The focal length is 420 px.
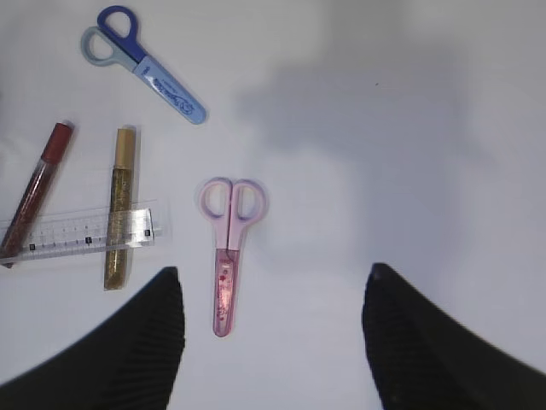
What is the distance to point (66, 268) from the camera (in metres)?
0.36

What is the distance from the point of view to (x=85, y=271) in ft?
1.16

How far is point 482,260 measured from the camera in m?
0.30

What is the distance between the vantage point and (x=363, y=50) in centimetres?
31.6

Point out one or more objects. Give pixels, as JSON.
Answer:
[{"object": "clear ruler", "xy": [81, 231]}]

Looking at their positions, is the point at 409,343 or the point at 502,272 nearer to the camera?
the point at 409,343

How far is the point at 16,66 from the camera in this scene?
0.36 meters

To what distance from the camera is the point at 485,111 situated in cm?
30.3

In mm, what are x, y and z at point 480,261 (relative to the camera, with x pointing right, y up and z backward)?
(149, -53, -305)

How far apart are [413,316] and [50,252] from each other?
0.34 meters

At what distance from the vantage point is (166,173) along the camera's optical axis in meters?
0.34

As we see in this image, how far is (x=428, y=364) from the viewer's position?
0.250ft

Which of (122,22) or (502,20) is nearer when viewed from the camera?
(502,20)

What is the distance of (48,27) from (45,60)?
2.7 cm

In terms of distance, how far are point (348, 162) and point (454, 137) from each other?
0.08 metres

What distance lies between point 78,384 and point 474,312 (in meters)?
0.30

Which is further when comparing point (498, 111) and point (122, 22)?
point (122, 22)

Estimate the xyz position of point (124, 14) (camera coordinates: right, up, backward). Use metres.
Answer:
(-0.122, 0.142, -0.344)
